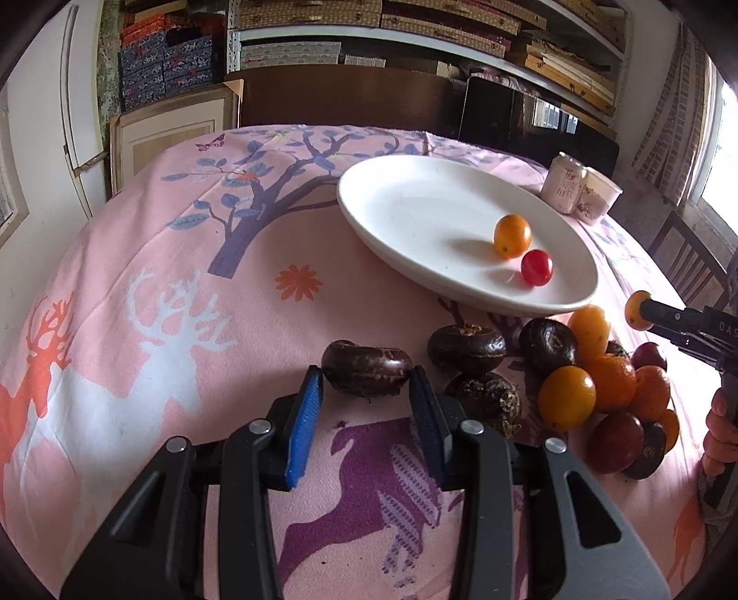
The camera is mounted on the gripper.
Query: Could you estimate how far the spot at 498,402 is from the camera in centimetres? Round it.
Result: 12
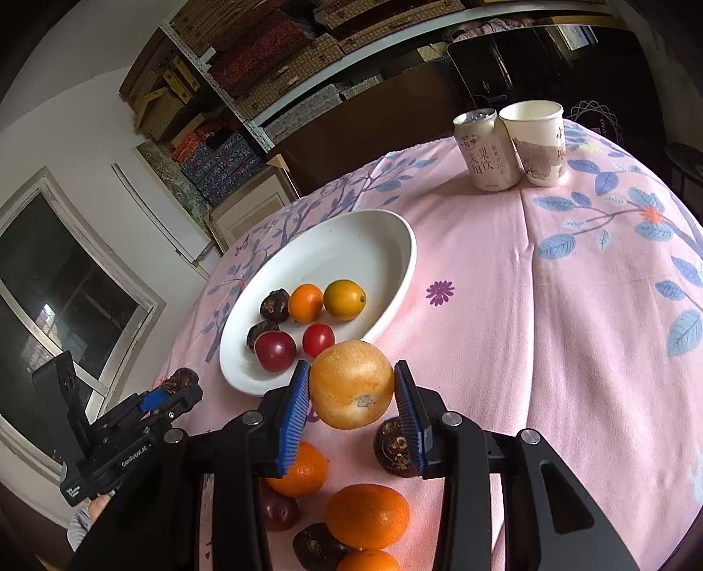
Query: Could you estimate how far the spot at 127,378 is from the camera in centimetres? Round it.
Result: 89
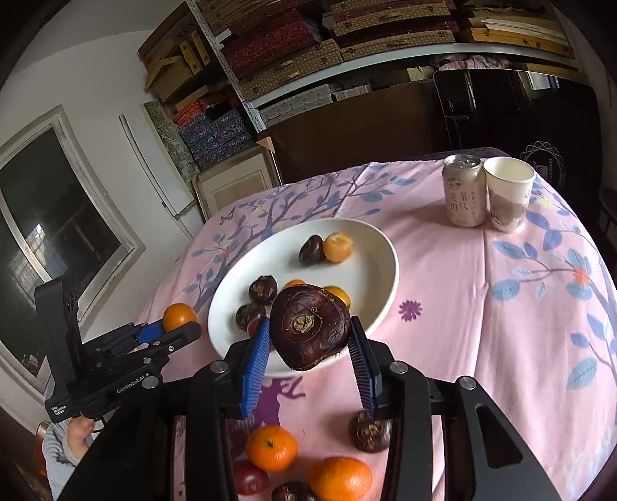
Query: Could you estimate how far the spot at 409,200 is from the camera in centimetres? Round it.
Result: 37
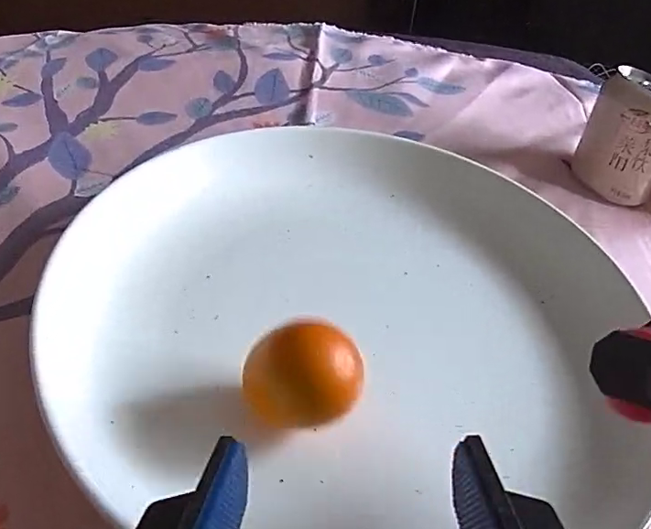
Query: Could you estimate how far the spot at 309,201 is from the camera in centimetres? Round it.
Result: 29
